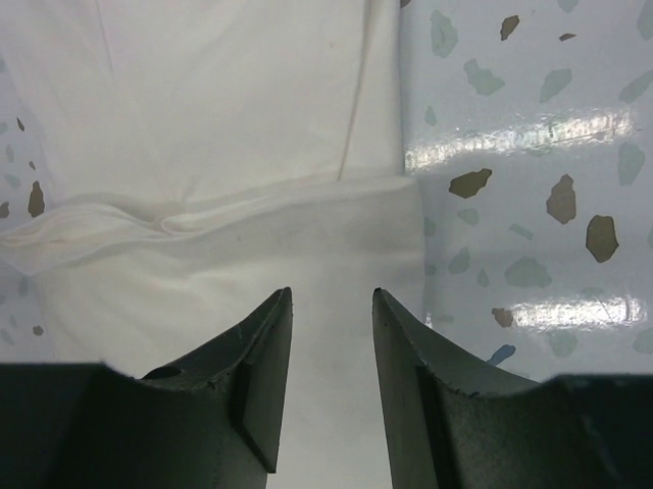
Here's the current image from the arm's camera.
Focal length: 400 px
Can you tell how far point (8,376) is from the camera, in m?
Around 0.034 meters.
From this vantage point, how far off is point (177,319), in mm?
Around 246 millimeters.
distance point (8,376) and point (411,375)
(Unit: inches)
Around 2.4 inches.
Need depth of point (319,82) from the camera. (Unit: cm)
Around 19.7 centimeters.
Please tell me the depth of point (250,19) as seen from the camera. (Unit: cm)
Around 20.2 centimeters.
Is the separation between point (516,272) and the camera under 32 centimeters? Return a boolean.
True
